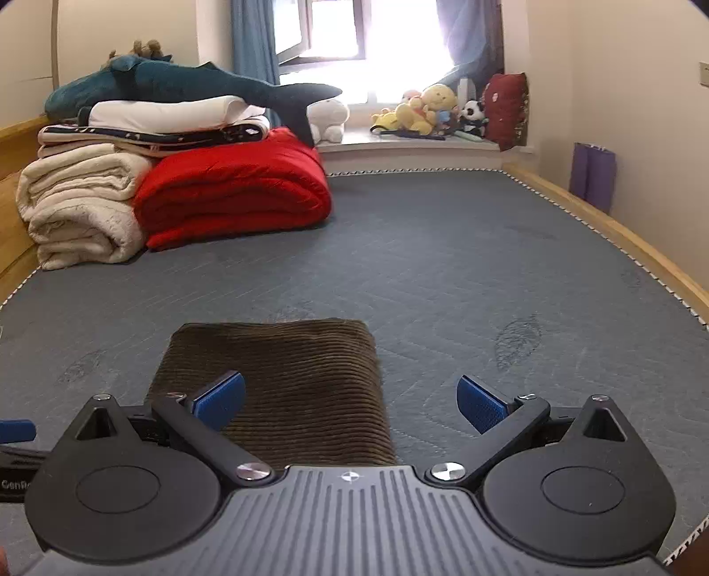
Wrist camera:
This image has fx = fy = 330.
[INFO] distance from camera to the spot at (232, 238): 0.893 metres
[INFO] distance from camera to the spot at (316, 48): 1.625 metres
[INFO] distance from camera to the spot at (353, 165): 1.349 metres
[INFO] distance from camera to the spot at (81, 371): 0.461 metres
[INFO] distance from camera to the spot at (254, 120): 0.842 metres
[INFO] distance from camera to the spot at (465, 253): 0.746 metres
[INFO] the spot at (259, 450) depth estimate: 0.292 metres
